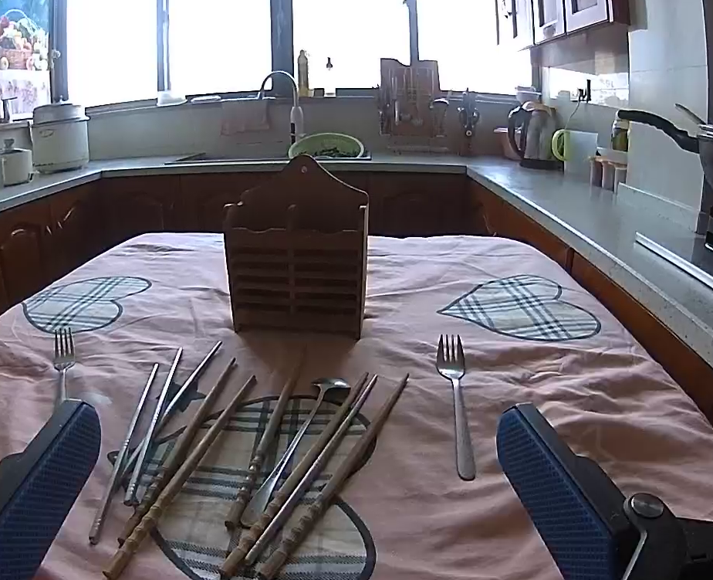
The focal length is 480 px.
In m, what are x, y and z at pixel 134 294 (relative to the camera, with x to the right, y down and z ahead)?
(-0.296, 0.009, 0.587)

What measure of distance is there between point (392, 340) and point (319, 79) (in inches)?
76.86

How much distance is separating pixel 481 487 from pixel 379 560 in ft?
0.30

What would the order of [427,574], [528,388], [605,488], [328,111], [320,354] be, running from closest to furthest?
[605,488] → [427,574] → [528,388] → [320,354] → [328,111]

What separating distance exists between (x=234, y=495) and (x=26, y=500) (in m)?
0.24

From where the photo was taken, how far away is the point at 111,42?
2.13m

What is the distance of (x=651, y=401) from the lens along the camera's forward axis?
0.37m

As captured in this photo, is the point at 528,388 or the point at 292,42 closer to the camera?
the point at 528,388

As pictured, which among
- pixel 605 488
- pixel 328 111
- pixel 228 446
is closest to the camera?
pixel 605 488

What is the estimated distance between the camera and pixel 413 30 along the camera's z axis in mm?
2138

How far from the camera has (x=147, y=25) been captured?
6.911 ft

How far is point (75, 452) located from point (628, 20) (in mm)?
1347

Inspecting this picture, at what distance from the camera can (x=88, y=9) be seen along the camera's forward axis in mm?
2042

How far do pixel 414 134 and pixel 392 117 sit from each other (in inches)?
4.83

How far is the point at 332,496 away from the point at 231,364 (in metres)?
0.19

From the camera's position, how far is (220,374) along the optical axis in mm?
423

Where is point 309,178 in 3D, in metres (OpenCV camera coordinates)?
(-0.050, -0.123, 0.513)

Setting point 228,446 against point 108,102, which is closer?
point 228,446

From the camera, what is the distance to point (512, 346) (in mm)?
472

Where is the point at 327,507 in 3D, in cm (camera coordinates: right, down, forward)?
(-1.5, 13.9, 27.9)

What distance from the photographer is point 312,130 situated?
212.8cm

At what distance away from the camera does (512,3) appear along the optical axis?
1662 mm

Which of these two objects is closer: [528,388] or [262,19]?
[528,388]
